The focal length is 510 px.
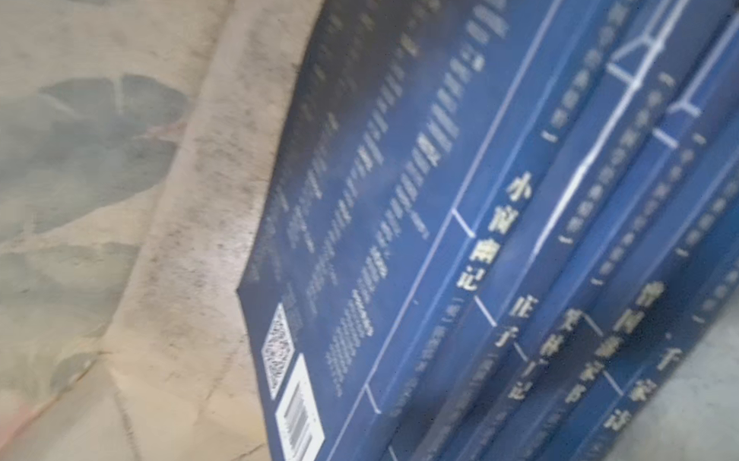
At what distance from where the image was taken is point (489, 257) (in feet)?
0.325

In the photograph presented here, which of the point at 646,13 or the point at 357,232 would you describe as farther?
the point at 357,232

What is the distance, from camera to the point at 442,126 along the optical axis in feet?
0.365

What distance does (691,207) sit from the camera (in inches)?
3.49

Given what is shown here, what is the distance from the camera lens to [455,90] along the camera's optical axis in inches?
4.27

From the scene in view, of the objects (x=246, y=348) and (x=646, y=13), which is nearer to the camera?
(x=646, y=13)

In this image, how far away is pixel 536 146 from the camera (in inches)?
3.49

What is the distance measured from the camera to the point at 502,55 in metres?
0.096

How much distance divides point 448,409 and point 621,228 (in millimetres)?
53

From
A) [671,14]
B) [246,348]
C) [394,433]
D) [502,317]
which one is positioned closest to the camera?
[671,14]

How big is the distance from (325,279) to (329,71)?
0.219ft

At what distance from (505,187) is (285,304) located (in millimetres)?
106

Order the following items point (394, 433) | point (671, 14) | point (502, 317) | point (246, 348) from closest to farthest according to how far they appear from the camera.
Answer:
point (671, 14), point (502, 317), point (394, 433), point (246, 348)

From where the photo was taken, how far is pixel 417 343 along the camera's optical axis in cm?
11.1

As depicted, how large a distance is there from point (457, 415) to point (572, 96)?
6.9cm

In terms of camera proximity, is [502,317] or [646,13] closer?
[646,13]

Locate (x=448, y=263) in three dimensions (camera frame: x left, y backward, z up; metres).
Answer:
(-0.017, -0.103, -0.007)

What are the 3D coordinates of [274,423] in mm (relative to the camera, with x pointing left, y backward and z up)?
(31, -172, -61)

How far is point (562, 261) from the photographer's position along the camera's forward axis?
94 millimetres

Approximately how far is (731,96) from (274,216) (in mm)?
157

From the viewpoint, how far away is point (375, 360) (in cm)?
12.2

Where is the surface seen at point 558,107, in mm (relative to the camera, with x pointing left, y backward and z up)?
(-32, -85, 19)
